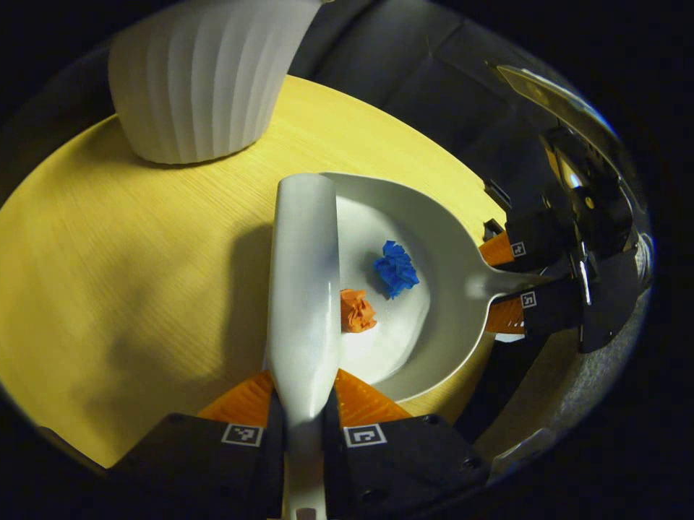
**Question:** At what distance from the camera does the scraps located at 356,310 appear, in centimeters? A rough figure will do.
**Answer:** 17cm.

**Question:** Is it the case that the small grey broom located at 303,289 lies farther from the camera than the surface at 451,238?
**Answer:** no

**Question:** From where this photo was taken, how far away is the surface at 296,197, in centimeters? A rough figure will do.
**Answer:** I'd say 13cm.

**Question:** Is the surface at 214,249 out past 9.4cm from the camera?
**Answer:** yes

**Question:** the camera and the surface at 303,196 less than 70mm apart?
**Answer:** no

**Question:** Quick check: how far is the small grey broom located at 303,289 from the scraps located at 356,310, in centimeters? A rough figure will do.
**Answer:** It's about 7cm.

